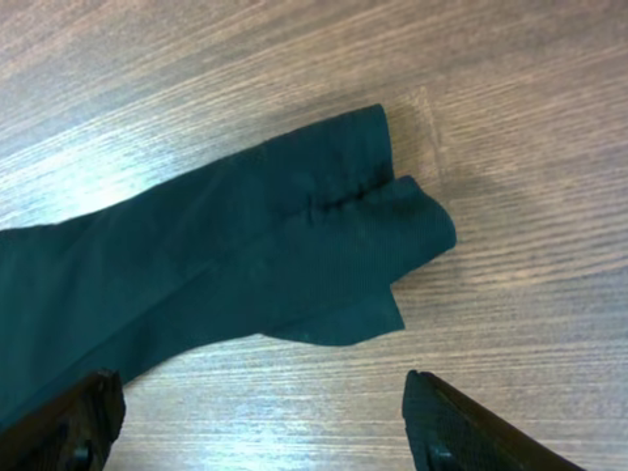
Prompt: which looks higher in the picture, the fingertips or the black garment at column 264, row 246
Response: The black garment at column 264, row 246.

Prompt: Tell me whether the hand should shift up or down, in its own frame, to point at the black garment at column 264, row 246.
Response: Down.

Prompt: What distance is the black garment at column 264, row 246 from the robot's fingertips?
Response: 13.2 cm.

